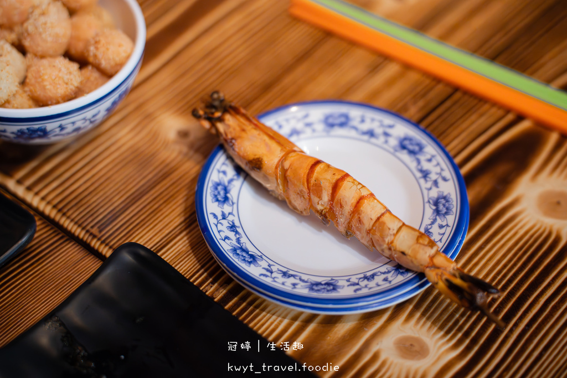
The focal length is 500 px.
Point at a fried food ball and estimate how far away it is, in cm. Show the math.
Position in the image: (52, 80)
Endpoints: (24, 88), (80, 73)
Apparent size = √((80 - 24)² + (88 - 73)²) = 58 px
Actual size ≈ 3.0 cm
Distance from the camera = focal length · actual size / apparent size = 500 · 3.0 / 58 = 25.9 cm
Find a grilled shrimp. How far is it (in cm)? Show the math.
Position in the image: (338, 201)
Endpoints: (199, 108), (503, 323)
Apparent size = √((503 - 199)² + (323 - 108)²) = 372 px
Actual size ≈ 17.3 cm
Distance from the camera = focal length · actual size / apparent size = 500 · 17.3 / 372 = 23.3 cm
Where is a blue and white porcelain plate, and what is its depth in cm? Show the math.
Position in the image: (315, 246)
Endpoints: (209, 246), (458, 173)
Apparent size = √((458 - 209)² + (246 - 173)²) = 259 px
Actual size ≈ 12.8 cm
Distance from the camera = focal length · actual size / apparent size = 500 · 12.8 / 259 = 24.7 cm
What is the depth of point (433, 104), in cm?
30.9
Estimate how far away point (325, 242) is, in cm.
24.3
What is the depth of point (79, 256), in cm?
25.4
